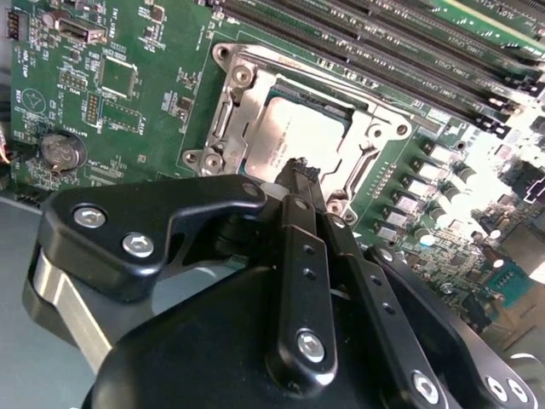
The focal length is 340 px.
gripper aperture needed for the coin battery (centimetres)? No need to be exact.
2

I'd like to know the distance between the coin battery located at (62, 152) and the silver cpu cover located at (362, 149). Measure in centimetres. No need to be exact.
16

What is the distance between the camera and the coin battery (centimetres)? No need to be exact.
18

